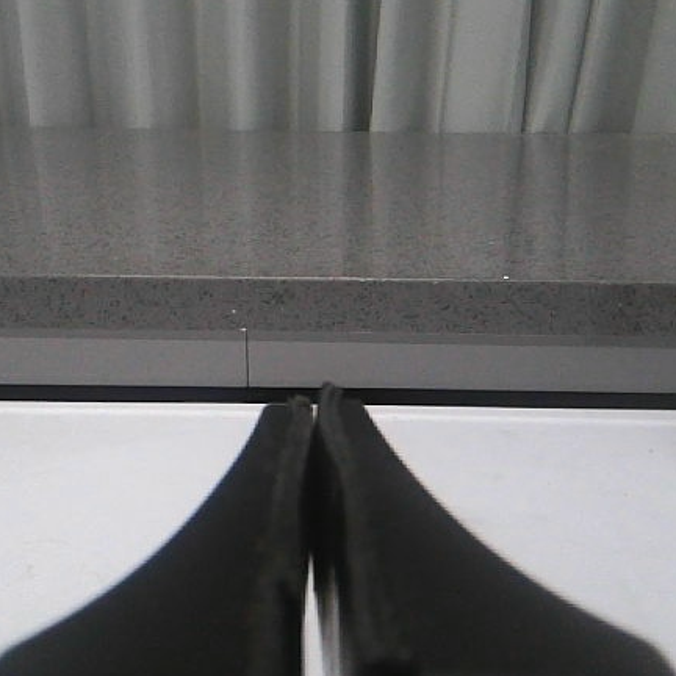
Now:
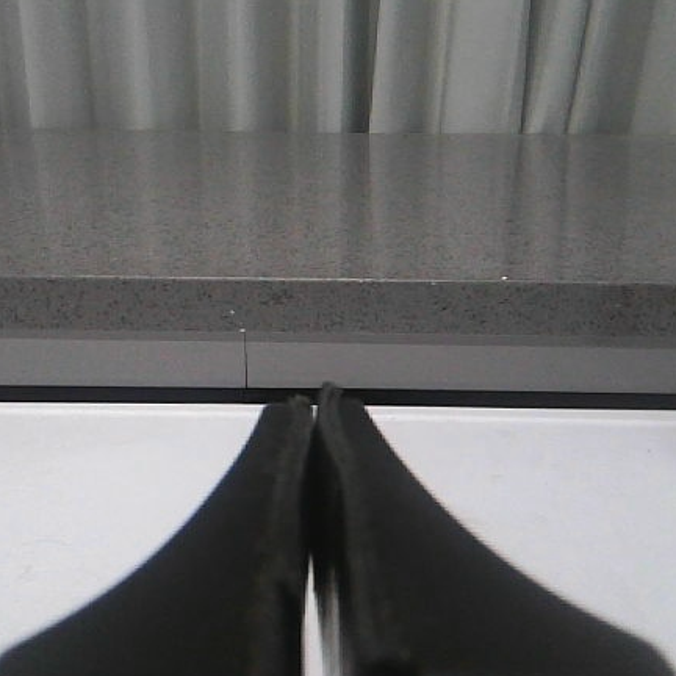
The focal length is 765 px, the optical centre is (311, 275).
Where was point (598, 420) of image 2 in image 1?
[600, 419]
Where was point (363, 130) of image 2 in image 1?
[364, 129]
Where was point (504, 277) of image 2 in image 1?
[506, 277]
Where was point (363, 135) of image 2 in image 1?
[364, 133]
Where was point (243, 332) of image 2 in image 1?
[244, 331]
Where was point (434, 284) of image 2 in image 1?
[435, 283]
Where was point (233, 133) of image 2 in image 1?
[234, 132]
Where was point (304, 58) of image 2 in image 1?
[305, 57]
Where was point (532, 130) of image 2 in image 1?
[534, 129]
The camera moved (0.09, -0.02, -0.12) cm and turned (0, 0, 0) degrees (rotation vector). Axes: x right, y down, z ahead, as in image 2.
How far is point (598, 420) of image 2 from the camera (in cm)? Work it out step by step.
In image 1: (600, 419)
Lens distortion: small
Corrected for the turn = (600, 419) rotated by (0, 0, 0) degrees = (600, 419)
Disparity in x = 600 - 598 = 2 px, too small to triangulate
Depth ~ 52.5 cm
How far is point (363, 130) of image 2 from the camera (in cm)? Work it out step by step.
In image 1: (364, 129)
Lens distortion: small
Corrected for the turn = (364, 129) rotated by (0, 0, 0) degrees = (364, 129)
Disparity in x = 364 - 363 = 1 px, too small to triangulate
Depth ~ 111.0 cm
